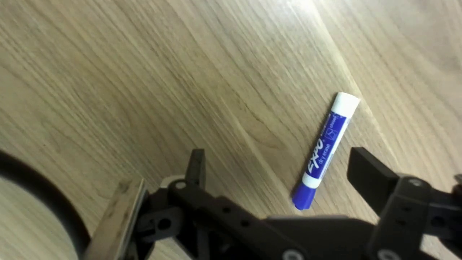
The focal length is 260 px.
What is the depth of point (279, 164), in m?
0.268
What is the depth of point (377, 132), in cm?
25.1
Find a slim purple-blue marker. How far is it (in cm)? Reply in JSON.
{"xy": [323, 144], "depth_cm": 24.5}
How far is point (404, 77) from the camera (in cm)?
23.3
